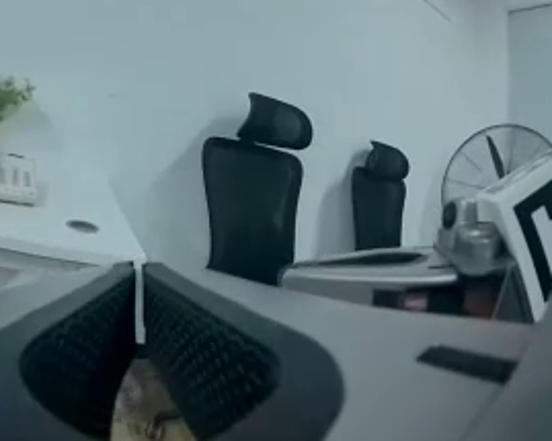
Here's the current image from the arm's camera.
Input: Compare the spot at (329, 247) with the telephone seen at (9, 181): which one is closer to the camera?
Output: telephone seen at (9, 181)
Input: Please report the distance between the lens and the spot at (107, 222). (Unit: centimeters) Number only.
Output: 62.7
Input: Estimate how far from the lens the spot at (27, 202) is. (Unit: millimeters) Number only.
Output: 521
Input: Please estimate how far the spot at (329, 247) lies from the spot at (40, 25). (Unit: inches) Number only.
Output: 65.4
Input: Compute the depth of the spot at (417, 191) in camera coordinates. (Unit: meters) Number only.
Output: 2.121
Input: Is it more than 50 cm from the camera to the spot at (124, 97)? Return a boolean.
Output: true
